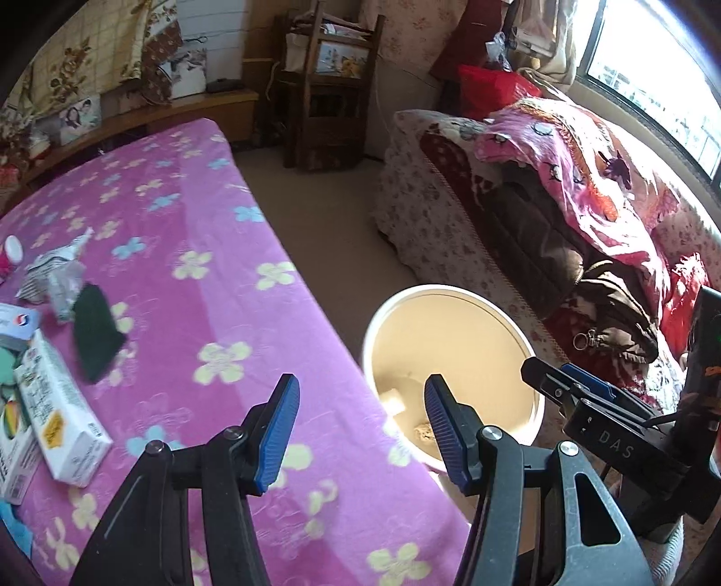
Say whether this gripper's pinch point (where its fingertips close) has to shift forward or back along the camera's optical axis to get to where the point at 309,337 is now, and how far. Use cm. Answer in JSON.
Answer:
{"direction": "forward", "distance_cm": 7.2}

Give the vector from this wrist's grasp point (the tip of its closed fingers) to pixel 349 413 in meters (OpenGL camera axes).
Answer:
(-0.007, -0.033, -0.043)

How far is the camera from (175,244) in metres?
0.230

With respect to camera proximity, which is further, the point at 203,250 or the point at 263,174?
the point at 263,174

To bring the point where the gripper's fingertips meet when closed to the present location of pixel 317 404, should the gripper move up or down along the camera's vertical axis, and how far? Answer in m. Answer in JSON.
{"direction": "down", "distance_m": 0.027}

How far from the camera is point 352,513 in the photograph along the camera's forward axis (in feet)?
0.434

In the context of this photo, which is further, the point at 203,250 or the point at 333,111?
the point at 333,111

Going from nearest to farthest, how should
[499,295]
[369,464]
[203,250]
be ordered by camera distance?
[369,464] < [203,250] < [499,295]

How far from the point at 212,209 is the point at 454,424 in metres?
0.317

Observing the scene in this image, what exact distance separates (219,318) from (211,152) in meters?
0.364

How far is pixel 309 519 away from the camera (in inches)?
4.94

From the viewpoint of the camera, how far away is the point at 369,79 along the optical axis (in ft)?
3.402

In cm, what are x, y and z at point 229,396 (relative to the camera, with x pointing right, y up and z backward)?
(-8.5, -5.7, -16.1)

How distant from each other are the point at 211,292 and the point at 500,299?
59.5 cm

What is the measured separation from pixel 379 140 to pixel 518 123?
1.123 metres

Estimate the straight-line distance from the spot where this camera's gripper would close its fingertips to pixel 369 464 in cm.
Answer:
6.7

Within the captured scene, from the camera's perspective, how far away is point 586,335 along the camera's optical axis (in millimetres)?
408

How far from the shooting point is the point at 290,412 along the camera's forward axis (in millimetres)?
105

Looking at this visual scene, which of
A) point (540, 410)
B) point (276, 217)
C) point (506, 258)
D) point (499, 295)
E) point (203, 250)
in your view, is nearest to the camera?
point (203, 250)

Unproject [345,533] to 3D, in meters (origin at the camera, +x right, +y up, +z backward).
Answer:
(-0.008, -0.132, -0.123)

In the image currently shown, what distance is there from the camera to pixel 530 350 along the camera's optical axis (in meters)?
0.351

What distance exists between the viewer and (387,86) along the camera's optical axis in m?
1.120

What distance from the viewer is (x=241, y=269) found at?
22.8 centimetres

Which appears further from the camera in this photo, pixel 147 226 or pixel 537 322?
pixel 537 322

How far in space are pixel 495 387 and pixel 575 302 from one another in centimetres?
25.6

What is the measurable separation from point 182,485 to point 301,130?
1351 mm

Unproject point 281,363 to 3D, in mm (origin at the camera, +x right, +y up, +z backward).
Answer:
(-54, -37, -185)
